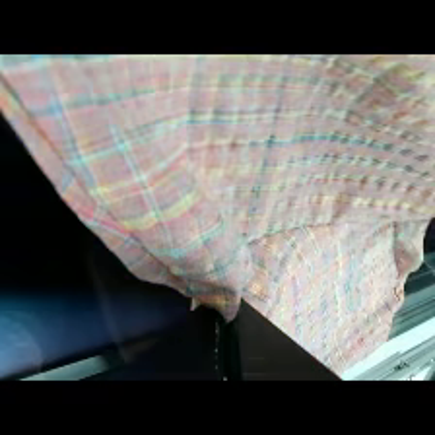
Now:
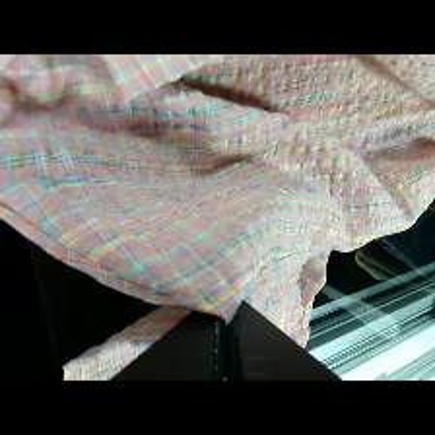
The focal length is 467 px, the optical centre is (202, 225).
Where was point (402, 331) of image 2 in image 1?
[421, 312]
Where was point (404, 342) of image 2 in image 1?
[422, 324]
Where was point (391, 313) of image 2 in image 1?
[418, 292]
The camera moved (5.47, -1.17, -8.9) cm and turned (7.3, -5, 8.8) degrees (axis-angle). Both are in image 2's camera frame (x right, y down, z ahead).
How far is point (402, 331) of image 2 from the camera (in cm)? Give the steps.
Match in image 1: (421, 312)
Lens distortion: small
With the camera's turn undone = (421, 312) rotated by (-7.3, 5, -8.8) degrees = (497, 340)
Parallax in x = 497 - 402 = 95 px
Pixels from centre = 497 - 202 = 295 px
Depth = (focal length * move right - pixels from centre * move ahead) / parallax = (467 * 5.47 - 295 * (-8.9)) / 95 = (2554.49 - (-2625.5)) / 95 = 5179.99 / 95 = 54.5 cm
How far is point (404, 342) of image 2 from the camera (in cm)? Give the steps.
Match in image 1: (422, 324)
Lens distortion: small
With the camera's turn undone = (422, 324) rotated by (-7.3, 5, -8.8) degrees = (501, 353)
Parallax in x = 501 - 404 = 97 px
Pixels from centre = 501 - 202 = 299 px
Depth = (focal length * move right - pixels from centre * move ahead) / parallax = (467 * 5.47 - 299 * (-8.9)) / 97 = (2554.49 - (-2661.1)) / 97 = 5215.59 / 97 = 53.8 cm
